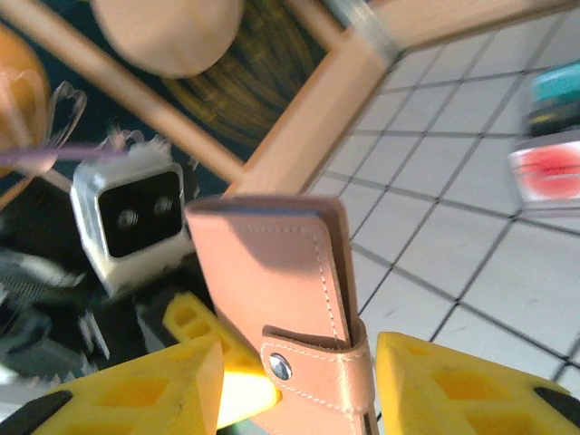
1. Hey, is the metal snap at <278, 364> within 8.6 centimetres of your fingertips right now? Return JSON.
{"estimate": true}
